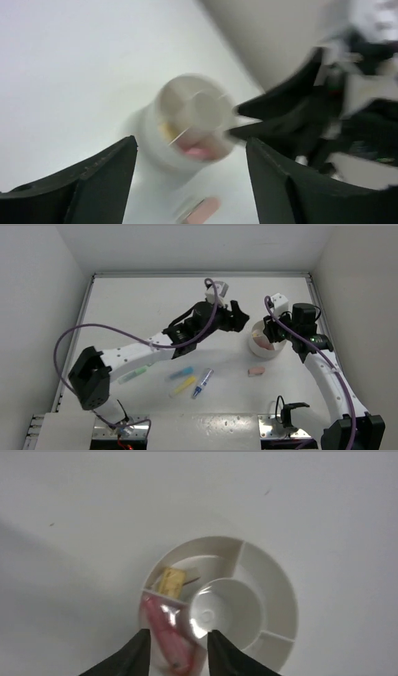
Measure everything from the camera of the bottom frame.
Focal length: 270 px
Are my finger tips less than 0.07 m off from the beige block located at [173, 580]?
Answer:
no
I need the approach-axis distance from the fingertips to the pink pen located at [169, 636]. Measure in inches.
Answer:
2.2 in
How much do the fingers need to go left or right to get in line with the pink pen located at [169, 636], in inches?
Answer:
left by 0.4 in
